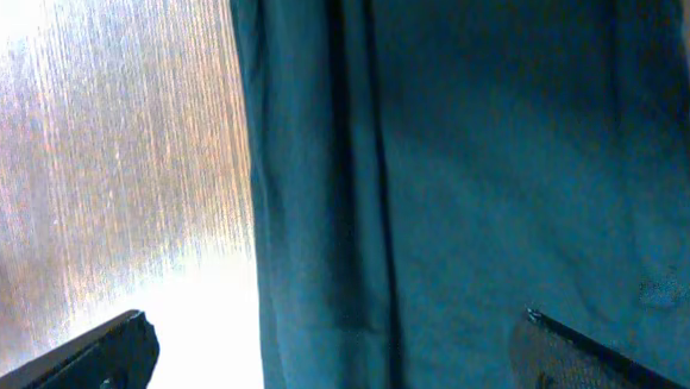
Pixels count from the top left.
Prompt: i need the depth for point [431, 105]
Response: 0.185 m.

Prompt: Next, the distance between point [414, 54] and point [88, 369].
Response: 0.171 m.

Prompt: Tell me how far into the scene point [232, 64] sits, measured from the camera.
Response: 0.192 m.

